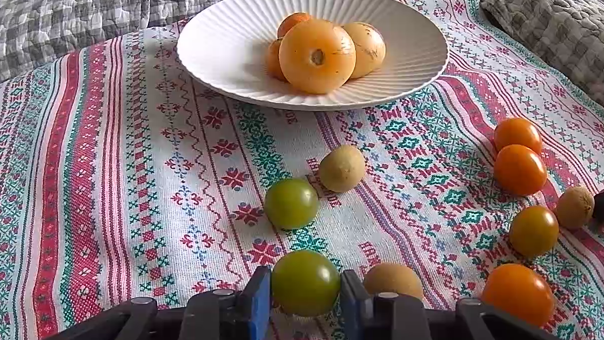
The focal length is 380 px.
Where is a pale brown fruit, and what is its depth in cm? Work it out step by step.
Pixel: (342, 168)
Endpoints: (321, 183), (363, 156)
Size in pixels = sqrt((363 - 321)^2 + (183 - 156)^2) = 50 px
Real size ≈ 2.8 cm
Depth = focal length * real size / size in pixels = 380 * 2.8 / 50 = 21.3 cm
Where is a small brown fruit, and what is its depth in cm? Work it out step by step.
Pixel: (393, 280)
Endpoints: (364, 276), (422, 283)
Size in pixels = sqrt((422 - 364)^2 + (283 - 276)^2) = 58 px
Real size ≈ 2.6 cm
Depth = focal length * real size / size in pixels = 380 * 2.6 / 58 = 17.0 cm
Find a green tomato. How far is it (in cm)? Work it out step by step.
Pixel: (305, 283)
Endpoints: (306, 249), (306, 317)
Size in pixels = 317 - 249 = 68 px
Real size ≈ 2.7 cm
Depth = focal length * real size / size in pixels = 380 * 2.7 / 68 = 15.1 cm
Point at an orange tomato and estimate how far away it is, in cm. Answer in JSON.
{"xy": [518, 294], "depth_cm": 14.5}
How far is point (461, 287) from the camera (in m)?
0.176
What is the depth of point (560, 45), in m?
0.334
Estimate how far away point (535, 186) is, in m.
0.201
